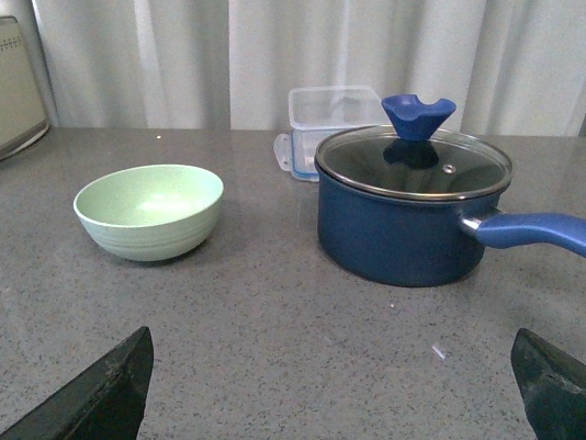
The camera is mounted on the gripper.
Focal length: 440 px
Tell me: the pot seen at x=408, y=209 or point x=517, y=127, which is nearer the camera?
pot seen at x=408, y=209
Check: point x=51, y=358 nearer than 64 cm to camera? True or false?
True
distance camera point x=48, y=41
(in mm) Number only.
690
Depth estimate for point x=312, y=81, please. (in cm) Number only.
73
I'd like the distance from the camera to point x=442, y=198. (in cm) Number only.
32
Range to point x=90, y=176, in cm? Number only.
58
